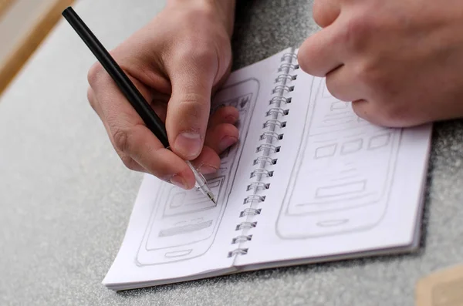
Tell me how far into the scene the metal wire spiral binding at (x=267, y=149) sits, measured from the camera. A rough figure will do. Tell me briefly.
About 42 cm from the camera.
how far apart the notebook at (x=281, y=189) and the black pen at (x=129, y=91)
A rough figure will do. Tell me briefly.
Looks like 11 cm.
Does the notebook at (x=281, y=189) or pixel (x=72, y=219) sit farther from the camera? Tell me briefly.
Pixel (x=72, y=219) is more distant.
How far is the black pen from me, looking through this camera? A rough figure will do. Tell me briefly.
44 cm.
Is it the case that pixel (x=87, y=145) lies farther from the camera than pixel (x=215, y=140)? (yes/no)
Yes.
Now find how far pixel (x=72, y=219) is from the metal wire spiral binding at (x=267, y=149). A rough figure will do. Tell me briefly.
I'd say 15 cm.
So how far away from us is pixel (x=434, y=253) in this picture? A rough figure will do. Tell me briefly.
Estimated at 35 cm.
